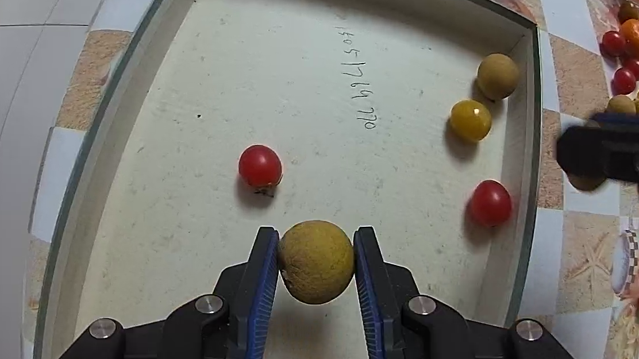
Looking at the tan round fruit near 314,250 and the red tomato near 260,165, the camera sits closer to the tan round fruit.
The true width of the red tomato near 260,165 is 1.9 cm.
